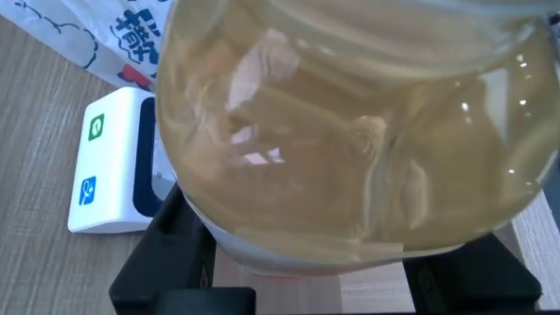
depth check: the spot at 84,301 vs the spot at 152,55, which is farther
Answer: The spot at 152,55
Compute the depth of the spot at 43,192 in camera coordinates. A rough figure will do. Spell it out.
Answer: Nineteen centimetres
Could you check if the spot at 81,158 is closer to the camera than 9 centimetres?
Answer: No
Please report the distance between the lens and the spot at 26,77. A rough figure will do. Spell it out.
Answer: Twenty centimetres
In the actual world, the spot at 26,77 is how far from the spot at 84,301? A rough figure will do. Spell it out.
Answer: Fifteen centimetres
